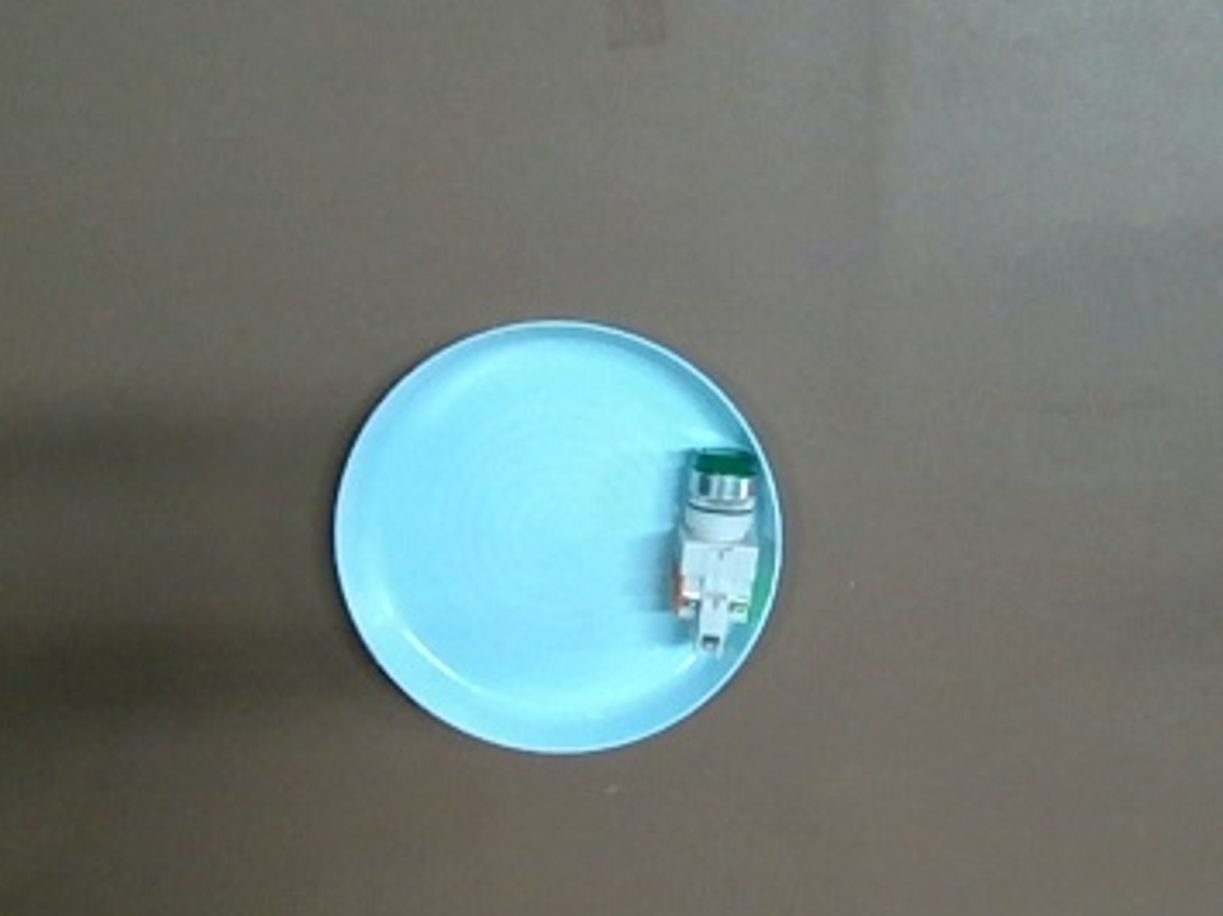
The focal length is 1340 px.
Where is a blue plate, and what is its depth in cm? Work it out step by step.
Location: (508, 514)
Opposite edges: (335, 537), (780, 537)
Span in pixels = 780 - 335 = 445 px
True span ≈ 18.5 cm
Distance = focal length × true span / span in pixels = 1340 × 18.5 / 445 = 55.7 cm
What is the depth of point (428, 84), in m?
0.53
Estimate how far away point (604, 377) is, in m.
0.55
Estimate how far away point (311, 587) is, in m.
0.58
